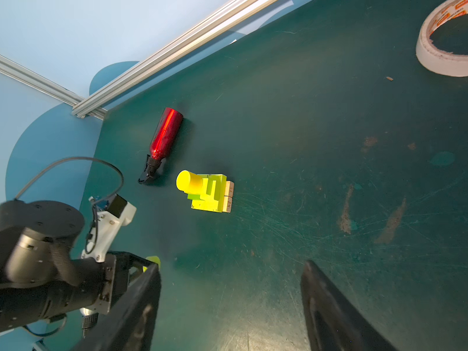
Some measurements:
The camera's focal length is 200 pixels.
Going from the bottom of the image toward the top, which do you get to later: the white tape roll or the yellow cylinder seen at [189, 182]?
the white tape roll
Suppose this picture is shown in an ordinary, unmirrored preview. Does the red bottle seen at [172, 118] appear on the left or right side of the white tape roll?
left
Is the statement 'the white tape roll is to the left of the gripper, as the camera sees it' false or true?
false
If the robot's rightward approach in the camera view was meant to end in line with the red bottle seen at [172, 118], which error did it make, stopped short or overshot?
overshot
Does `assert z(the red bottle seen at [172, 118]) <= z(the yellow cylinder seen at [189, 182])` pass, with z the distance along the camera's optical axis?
no
